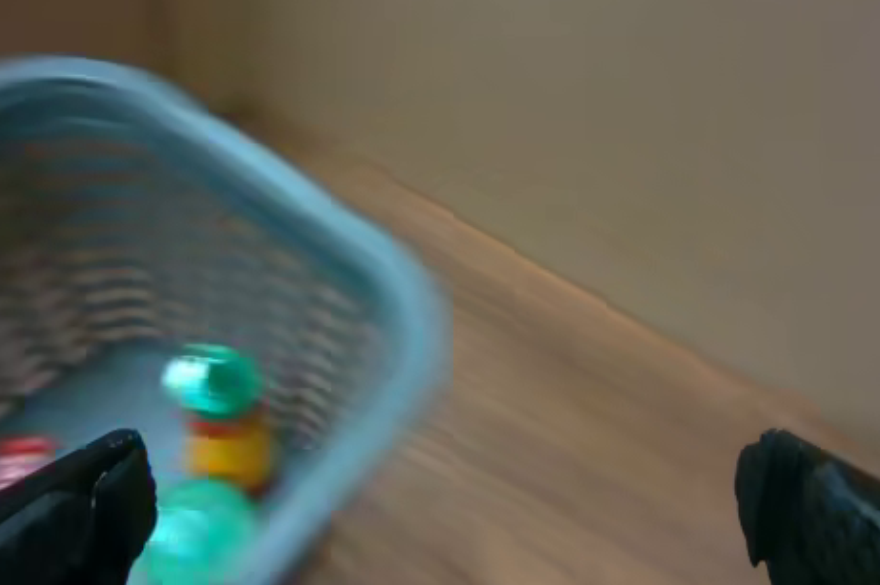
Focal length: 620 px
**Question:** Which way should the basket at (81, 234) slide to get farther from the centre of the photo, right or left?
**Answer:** Left

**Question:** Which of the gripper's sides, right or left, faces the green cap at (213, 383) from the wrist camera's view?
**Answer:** Left

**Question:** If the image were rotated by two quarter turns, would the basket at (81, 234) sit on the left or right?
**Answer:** Right

